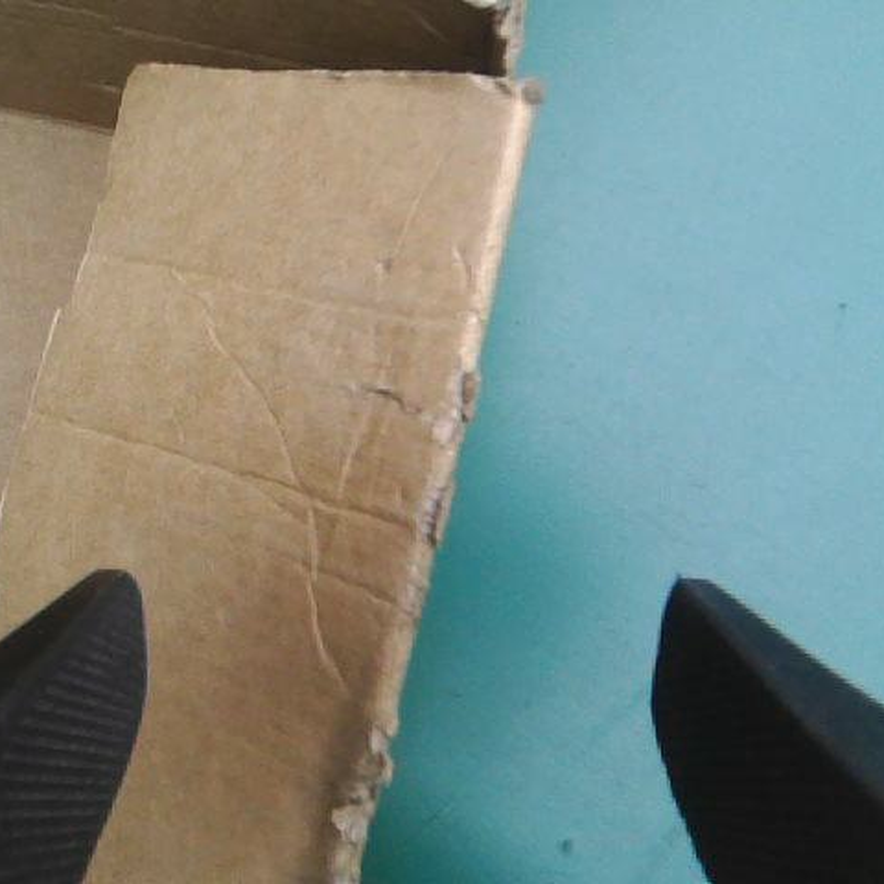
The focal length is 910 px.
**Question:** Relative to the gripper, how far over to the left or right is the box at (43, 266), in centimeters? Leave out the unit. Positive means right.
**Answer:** -11.0

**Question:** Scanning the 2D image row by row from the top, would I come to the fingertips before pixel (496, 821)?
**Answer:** Yes.

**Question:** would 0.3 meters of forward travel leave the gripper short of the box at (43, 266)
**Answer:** No.

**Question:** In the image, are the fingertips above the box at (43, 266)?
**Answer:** No.

